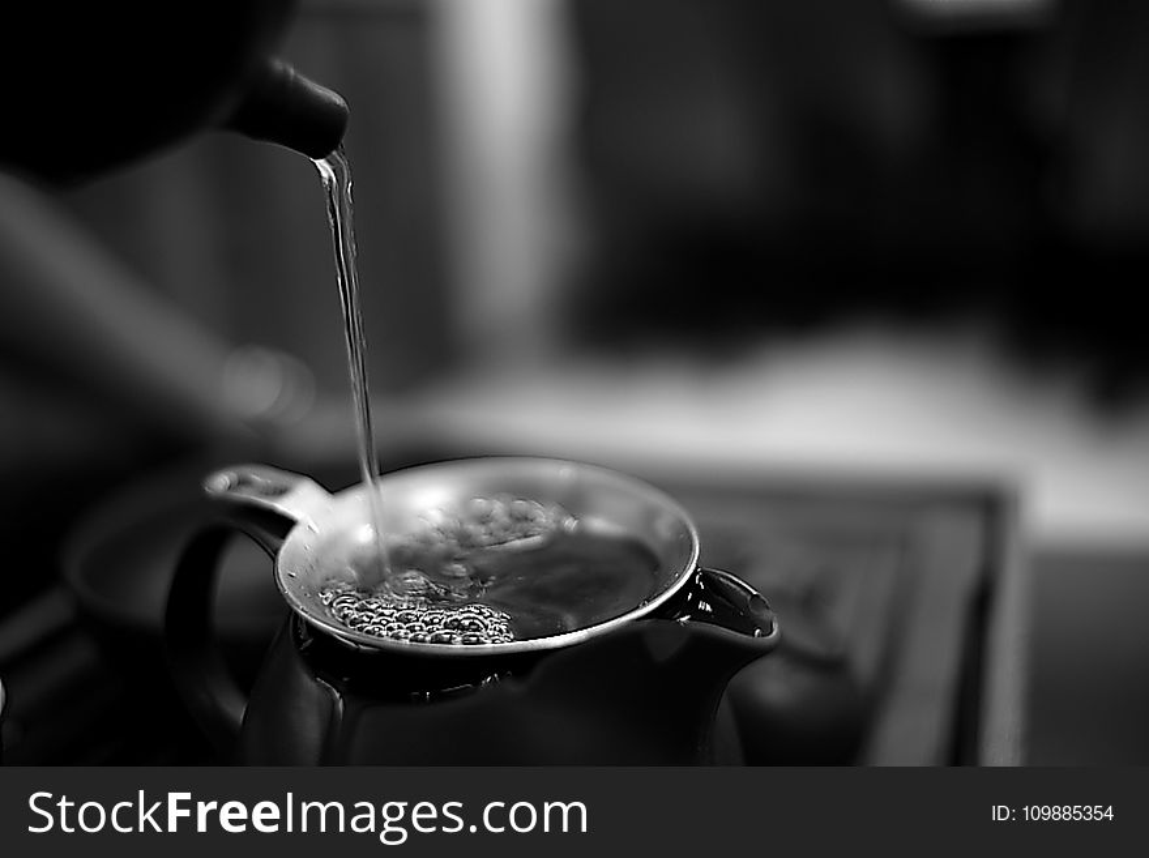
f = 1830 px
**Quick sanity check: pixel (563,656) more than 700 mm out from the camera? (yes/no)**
no

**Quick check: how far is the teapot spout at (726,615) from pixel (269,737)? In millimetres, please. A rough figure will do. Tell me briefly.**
I get 88 mm.

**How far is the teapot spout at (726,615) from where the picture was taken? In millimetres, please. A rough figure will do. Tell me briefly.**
Its depth is about 339 mm.

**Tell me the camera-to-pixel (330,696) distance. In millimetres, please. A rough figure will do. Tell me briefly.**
It's about 333 mm away.

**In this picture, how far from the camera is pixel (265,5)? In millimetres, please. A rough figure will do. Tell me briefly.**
Roughly 305 mm from the viewpoint.

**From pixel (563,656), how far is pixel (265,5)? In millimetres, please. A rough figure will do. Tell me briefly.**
It's about 124 mm.

